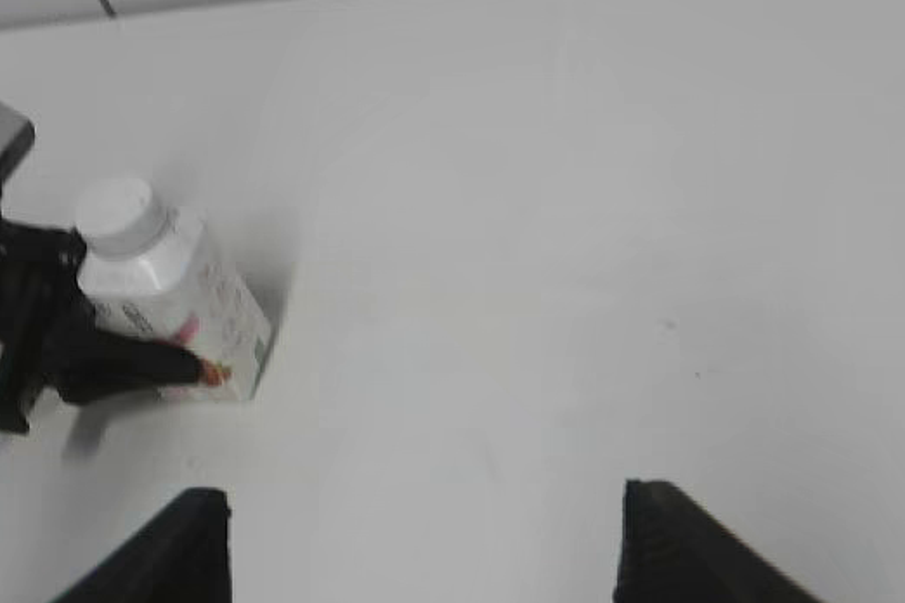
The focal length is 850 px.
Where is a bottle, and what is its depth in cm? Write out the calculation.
Location: (182, 295)
Edge pixels: (75, 224), (269, 346)
Apparent size = sqrt((269 - 75)^2 + (346 - 224)^2) = 229 px
True size: about 11.9 cm
Depth = focal length * true size / apparent size = 850 * 11.9 / 229 = 44.2 cm
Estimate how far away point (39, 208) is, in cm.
61.0
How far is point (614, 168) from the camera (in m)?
0.500
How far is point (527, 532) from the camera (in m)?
0.387
